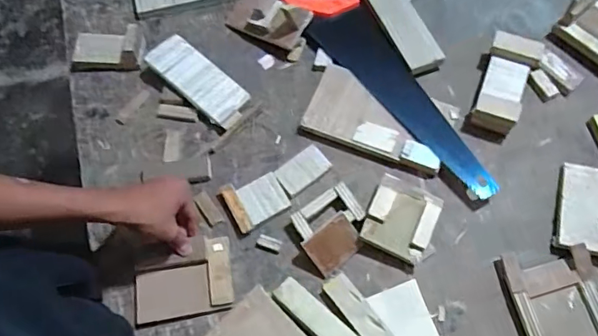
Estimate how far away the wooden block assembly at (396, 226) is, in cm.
65.1
